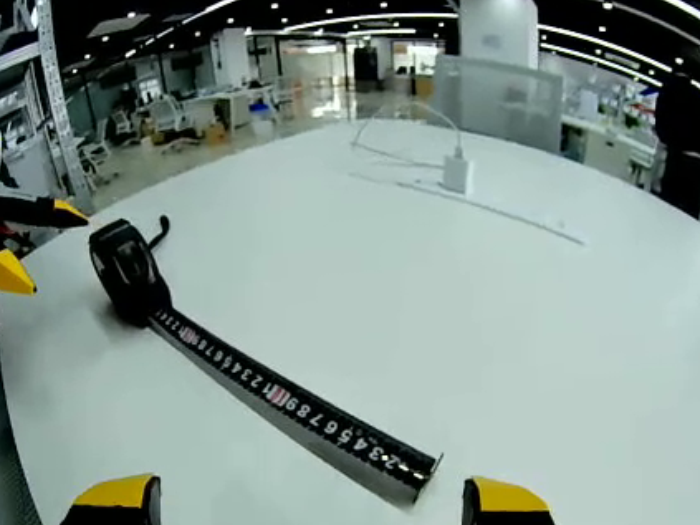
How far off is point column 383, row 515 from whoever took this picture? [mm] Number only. 144
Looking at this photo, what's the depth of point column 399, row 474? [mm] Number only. 153
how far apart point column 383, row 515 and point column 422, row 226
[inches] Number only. 13.0
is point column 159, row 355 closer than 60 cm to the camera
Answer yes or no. Yes
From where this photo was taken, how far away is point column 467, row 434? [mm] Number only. 185
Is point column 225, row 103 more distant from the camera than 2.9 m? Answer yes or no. Yes
